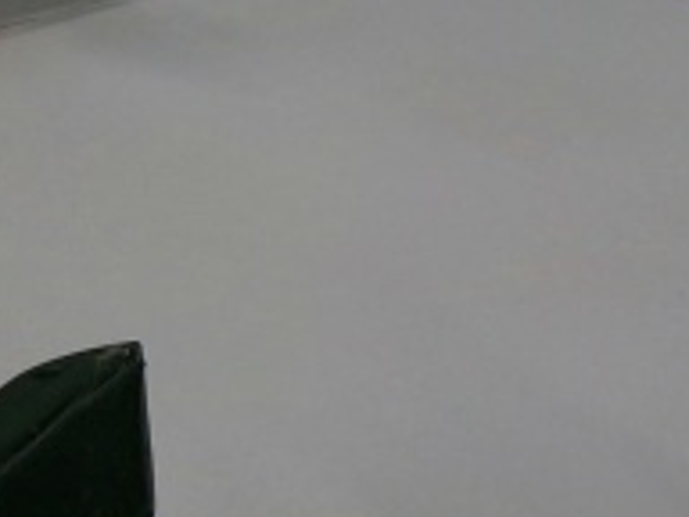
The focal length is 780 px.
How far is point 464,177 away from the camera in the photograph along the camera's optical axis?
11.14 inches

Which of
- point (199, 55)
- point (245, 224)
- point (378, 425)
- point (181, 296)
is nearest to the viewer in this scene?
point (378, 425)

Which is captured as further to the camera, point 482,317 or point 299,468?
point 482,317

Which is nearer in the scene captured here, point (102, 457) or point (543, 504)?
point (102, 457)

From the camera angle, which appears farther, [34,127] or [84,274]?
[34,127]

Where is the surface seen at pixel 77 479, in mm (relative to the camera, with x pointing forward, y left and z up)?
(75, 25, -21)

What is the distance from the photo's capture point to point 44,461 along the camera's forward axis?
0.232ft

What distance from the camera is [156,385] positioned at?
21.0 cm

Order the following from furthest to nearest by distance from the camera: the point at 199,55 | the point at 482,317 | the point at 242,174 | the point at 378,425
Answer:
the point at 199,55 → the point at 242,174 → the point at 482,317 → the point at 378,425

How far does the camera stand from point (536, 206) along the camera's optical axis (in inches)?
10.42

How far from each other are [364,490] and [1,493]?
4.72 inches

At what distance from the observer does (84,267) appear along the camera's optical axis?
0.26m

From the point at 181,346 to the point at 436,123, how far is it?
0.491ft

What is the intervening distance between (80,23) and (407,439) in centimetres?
33.3

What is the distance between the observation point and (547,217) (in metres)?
0.26

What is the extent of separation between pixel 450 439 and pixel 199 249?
113mm

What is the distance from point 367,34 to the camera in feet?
1.32

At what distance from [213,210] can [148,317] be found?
0.06m

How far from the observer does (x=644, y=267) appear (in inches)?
9.11

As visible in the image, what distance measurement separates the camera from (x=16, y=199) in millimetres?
294

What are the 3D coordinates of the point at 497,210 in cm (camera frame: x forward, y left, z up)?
(26.4, -5.2, 1.7)

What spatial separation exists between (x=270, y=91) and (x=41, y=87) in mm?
102

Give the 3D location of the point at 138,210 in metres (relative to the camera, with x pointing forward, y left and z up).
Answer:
(0.282, 0.070, 0.016)
